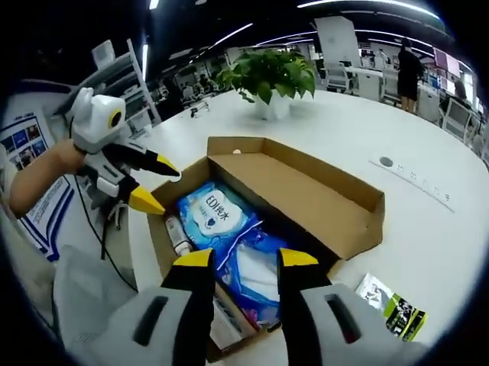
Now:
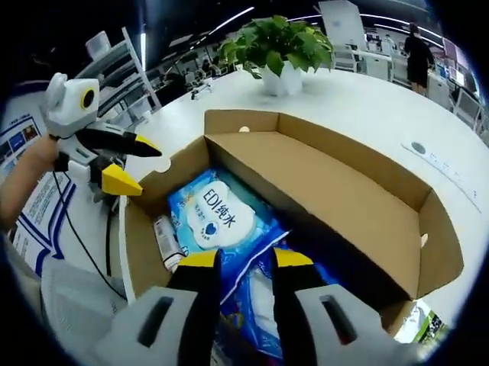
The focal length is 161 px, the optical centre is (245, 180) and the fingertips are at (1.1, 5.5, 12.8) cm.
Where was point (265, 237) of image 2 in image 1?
[247, 224]
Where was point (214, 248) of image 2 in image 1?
[213, 235]
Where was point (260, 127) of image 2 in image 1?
[249, 150]
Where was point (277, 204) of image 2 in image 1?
[255, 203]
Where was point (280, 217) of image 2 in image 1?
[257, 212]
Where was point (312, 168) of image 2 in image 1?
[282, 181]
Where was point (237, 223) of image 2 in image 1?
[229, 217]
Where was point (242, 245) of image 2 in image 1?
[233, 231]
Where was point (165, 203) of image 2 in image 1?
[175, 206]
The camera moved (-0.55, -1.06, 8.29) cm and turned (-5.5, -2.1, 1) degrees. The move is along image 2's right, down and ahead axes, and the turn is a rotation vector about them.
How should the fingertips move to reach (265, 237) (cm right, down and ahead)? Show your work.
In image 1: (247, 224)
Lens distortion: small
Corrected for the turn = (247, 224) rotated by (5.5, 2.1, -1) degrees = (253, 208)
Parallax in y = 208 - 237 = -29 px
Pixels from centre = 208 - 180 = 28 px
Depth = (focal length * move down - pixels from centre * move ahead) / parallax = (161 * (-1.06) - 28 * 8.29) / (-29) = (-170.66 - 232.12) / (-29) = -402.78 / (-29) = 13.9 cm
Right of the camera ≈ 1.9 cm
Down from the camera ≈ 5.2 cm
From the fingertips = (right, down, depth) - fingertips = (1.9, 5.2, 13.9) - (1.1, 5.5, 12.8) = (0.8, -0.3, 1.1) cm
Is that point where the fingertips would close? maybe
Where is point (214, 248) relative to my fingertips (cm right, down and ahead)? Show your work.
In image 1: (213, 235)
Lens distortion: small
Corrected for the turn = (213, 235) rotated by (5.5, 2.1, -1) degrees = (221, 218)
Parallax in y = 218 - 248 = -30 px
Pixels from centre = 218 - 180 = 38 px
Depth = (focal length * move down - pixels from centre * move ahead) / parallax = (161 * (-1.06) - 38 * 8.29) / (-30) = (-170.66 - 315.02) / (-30) = -485.68 / (-30) = 16.2 cm
Right of the camera ≈ -3.4 cm
Down from the camera ≈ 7.5 cm
From the fingertips = (right, down, depth) - fingertips = (-3.4, 7.5, 16.2) - (1.1, 5.5, 12.8) = (-4.5, 2.0, 3.4) cm
Is that point where the fingertips would close? no
